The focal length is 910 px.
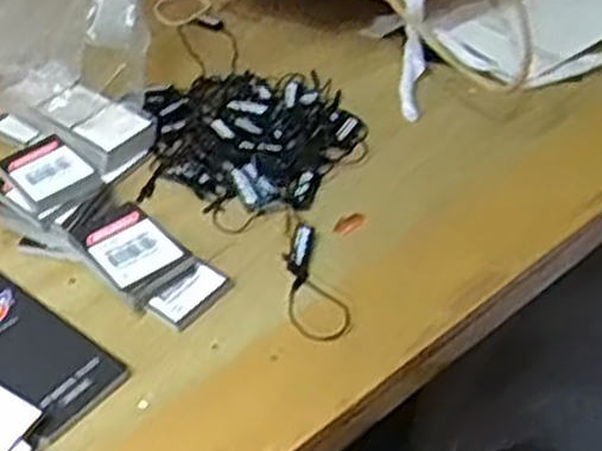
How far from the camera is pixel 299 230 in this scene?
452mm

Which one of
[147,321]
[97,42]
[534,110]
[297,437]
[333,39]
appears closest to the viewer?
[297,437]

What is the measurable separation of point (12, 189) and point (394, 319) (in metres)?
0.200

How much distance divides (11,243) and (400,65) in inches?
10.09

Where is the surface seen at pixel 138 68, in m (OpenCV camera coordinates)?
(-0.087, -0.084, 0.478)

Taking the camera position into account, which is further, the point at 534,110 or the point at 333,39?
the point at 333,39

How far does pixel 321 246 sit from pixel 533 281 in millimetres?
98

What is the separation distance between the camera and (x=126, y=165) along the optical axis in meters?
0.494

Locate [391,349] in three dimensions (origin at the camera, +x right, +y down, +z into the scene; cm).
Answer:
(3.8, 5.3, 40.7)

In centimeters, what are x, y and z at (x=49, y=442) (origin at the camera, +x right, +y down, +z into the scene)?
(-10.4, 9.0, 36.7)

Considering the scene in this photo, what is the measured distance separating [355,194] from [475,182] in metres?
0.061

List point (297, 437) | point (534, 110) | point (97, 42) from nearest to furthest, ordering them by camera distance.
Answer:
point (297, 437), point (97, 42), point (534, 110)

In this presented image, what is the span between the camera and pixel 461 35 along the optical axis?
22.39 inches

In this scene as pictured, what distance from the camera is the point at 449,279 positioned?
439mm

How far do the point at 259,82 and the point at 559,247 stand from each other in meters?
0.187

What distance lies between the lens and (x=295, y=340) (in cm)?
40.9

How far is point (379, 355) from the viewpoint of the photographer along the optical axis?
0.405 meters

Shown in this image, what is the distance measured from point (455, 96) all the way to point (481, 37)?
5.2cm

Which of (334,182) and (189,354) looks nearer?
(189,354)

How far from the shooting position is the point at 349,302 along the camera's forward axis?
42.6 centimetres

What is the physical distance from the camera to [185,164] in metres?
0.493

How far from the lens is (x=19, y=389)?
0.379 metres

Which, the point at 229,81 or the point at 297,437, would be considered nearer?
the point at 297,437
